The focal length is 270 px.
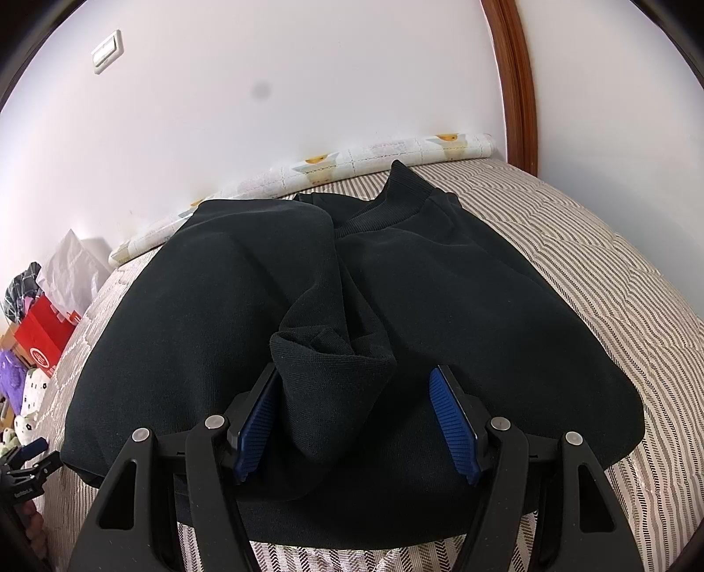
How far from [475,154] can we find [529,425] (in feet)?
1.59

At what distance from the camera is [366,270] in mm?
170

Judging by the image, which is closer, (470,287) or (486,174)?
(470,287)

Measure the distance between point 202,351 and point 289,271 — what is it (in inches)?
2.65

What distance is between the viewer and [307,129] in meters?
0.42

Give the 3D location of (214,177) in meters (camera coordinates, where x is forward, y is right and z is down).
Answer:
(0.440, -0.281, -0.235)

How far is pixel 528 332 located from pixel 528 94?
54.9 centimetres

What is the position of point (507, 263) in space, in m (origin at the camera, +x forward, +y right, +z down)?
(0.163, 0.102, -0.023)

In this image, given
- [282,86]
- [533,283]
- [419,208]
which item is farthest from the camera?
[282,86]

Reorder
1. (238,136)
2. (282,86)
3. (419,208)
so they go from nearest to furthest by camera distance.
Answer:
1. (419,208)
2. (282,86)
3. (238,136)

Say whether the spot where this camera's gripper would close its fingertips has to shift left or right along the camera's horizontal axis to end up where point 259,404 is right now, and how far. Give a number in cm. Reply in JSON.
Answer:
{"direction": "left", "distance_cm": 3.3}

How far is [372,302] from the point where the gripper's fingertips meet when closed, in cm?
4.1

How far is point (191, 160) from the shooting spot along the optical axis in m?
0.41

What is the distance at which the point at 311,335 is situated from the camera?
0.11m

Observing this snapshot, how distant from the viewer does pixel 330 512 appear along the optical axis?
3.11 inches

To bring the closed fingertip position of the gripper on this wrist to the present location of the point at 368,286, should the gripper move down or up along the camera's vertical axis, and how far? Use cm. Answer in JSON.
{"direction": "up", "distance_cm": 4.3}

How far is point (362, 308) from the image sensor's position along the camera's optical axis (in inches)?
5.68

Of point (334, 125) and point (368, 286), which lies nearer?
point (368, 286)

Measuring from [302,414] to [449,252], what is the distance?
0.14m

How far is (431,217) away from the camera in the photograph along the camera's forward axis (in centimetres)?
21.5

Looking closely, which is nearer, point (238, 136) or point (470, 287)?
point (470, 287)

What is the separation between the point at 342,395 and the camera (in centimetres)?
9.0

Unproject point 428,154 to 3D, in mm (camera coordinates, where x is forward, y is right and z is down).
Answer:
(420, 126, -254)

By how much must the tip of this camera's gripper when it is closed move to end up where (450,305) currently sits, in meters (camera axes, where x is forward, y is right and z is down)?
(0.014, 0.050, -0.032)

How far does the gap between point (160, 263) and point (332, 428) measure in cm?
15.9

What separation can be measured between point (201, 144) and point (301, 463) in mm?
546

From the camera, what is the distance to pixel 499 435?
6.2cm
